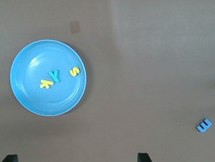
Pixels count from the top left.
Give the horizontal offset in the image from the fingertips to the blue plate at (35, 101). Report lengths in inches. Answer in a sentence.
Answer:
Centering the tool tip on the blue plate at (35, 101) calls for a sideways translation of 5.6 in to the left.
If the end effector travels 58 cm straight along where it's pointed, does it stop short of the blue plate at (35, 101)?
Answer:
nope
